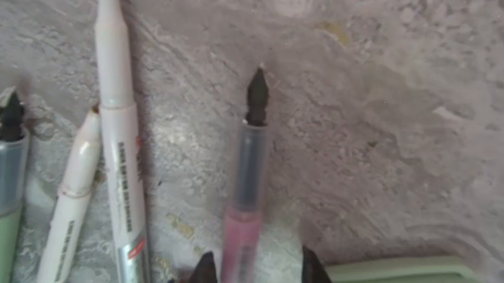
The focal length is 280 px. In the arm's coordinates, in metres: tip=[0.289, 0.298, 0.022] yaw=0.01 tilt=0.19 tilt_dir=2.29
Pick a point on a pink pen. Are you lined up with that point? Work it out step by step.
Pink pen: pixel (246, 193)
Where the gripper would land: (254, 266)
Offset right in the picture ~ -0.002 m
Offset up in the picture ~ 0.027 m
Picture right, in the arm's axes = (cos(yaw), sin(yaw)) = (cos(0.01), sin(0.01)) = (1.000, 0.010)
Picture up, in the arm's axes = (-sin(yaw), cos(yaw)) = (-0.010, 1.000)
Move = offset right * picture right + offset up * picture up = -0.002 * (1.000, 0.010) + 0.027 * (-0.010, 1.000) = (-0.002, 0.027) m
Target = tip + move = (0.289, 0.298) + (-0.002, 0.027) = (0.287, 0.325) m
Length of the move = sqrt((-0.002)**2 + 0.027**2) = 0.027 m
Lined up (within 0.02 m)? 0.027 >= 0.02, so no
